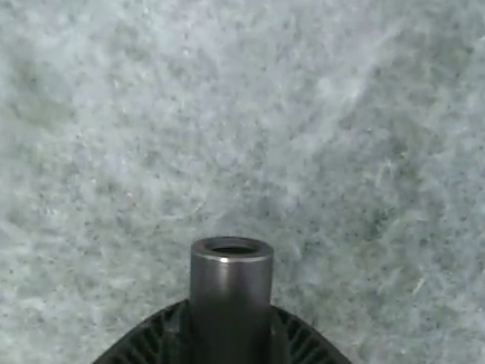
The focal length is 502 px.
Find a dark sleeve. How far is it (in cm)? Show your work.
Position in the image: (229, 288)
Edges: (194, 319), (270, 322)
Size in pixels = √((270 − 194)² + (322 − 319)²) = 76 px
Physical size ≈ 1.8 cm
Distance from the camera = focal length × physical size / size in pixels = 502 × 1.8 / 76 = 11.9 cm
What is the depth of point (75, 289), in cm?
13.1
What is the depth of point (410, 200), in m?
0.140
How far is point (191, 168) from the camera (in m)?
0.133
